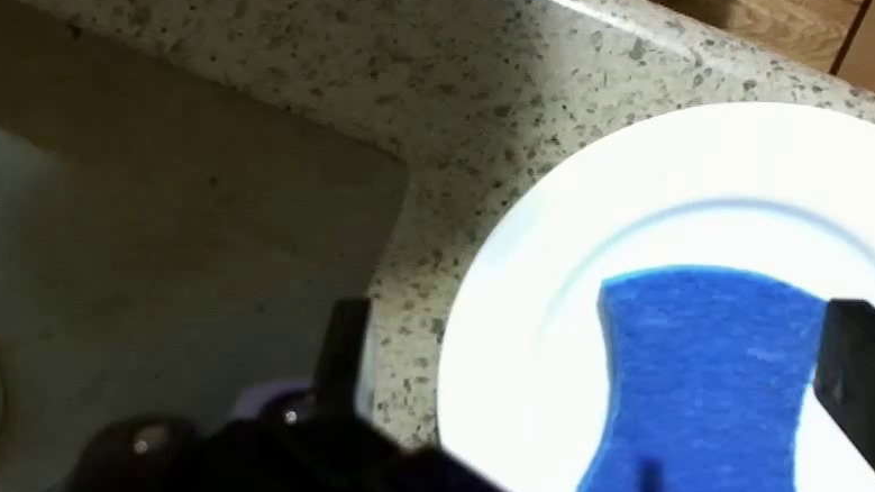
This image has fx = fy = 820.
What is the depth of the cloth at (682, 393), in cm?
29.5
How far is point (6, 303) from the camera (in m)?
0.51
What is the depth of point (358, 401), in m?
0.13
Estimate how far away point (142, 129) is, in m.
0.49
